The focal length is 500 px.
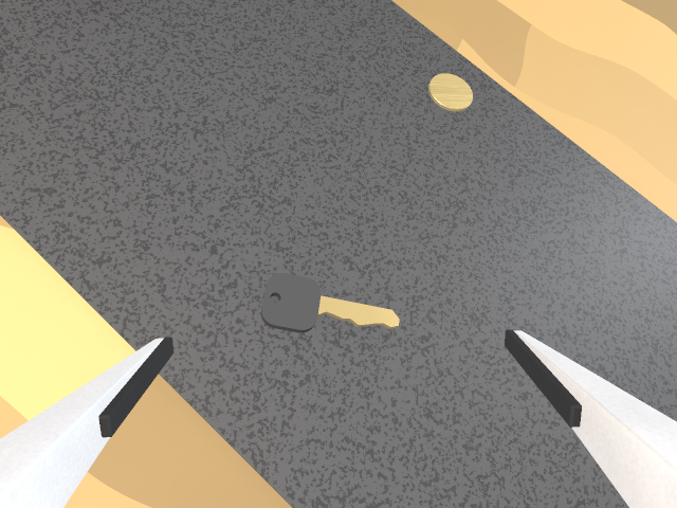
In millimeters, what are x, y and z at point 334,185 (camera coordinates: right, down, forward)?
(-2, -29, 215)

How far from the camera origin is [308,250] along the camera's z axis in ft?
0.655

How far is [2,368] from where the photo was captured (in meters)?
0.161

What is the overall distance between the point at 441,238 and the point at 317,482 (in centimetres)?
10.8

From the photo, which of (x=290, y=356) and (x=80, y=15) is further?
(x=80, y=15)

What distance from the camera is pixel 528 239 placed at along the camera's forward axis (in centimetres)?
22.5

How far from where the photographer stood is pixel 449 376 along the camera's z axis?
0.190 m

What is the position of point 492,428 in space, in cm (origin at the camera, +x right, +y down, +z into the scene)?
(5.6, 6.4, 18.5)

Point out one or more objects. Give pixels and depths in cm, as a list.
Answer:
- coin (450, 92): 25.1 cm
- key (311, 305): 18.6 cm

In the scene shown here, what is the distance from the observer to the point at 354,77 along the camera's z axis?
0.801ft

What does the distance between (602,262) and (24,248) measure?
23.6 cm

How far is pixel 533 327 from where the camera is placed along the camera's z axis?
0.677ft

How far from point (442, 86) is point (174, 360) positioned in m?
0.180

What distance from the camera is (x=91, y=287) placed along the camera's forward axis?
0.577 feet

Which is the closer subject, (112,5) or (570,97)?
(112,5)

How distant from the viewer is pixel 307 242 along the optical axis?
20.1cm

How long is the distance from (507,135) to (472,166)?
0.099 feet
